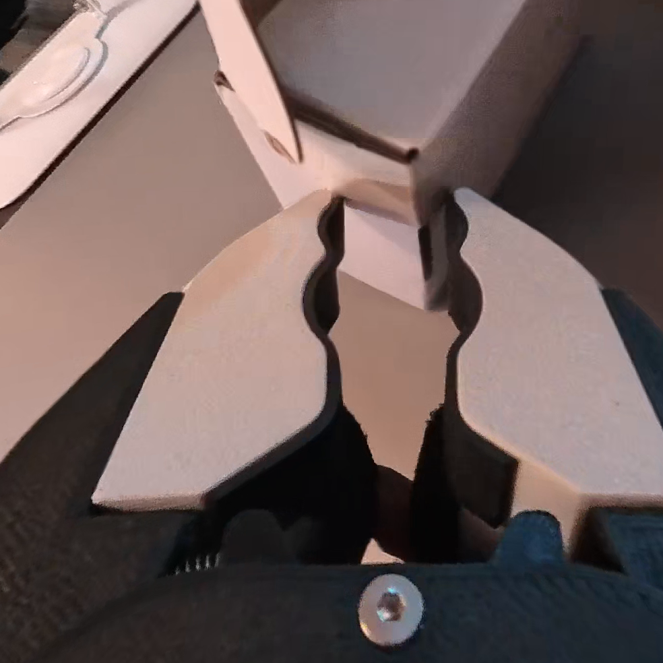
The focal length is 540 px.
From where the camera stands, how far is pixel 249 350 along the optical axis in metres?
0.085

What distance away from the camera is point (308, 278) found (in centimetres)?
9.7

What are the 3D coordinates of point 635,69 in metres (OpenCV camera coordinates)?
(0.127, -0.109, 0.197)

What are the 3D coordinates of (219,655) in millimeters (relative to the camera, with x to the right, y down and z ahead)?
(-9, 27, 54)

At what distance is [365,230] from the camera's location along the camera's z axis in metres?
0.147

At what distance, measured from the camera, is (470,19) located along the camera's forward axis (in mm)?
108

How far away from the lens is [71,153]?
1.257ft

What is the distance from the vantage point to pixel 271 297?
3.70 inches

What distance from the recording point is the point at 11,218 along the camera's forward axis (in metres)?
0.379

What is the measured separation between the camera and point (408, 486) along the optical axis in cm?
18.2

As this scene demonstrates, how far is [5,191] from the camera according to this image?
0.394m

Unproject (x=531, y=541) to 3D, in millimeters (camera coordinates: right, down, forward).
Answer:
(22, 22, 60)
